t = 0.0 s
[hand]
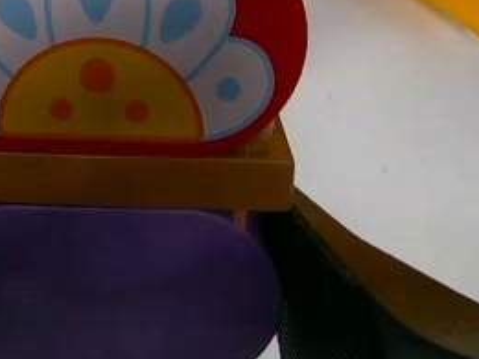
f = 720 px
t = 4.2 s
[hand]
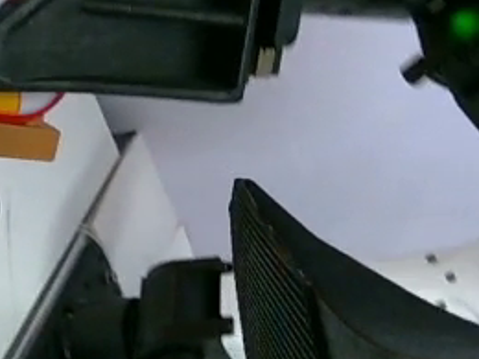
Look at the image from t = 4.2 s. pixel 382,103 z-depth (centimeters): 77.2
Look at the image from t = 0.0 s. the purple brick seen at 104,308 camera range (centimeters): 12.3
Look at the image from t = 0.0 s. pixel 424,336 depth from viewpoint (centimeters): 7.6
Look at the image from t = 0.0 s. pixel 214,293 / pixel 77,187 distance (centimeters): 2.9
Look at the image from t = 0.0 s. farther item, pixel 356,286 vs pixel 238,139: pixel 238,139
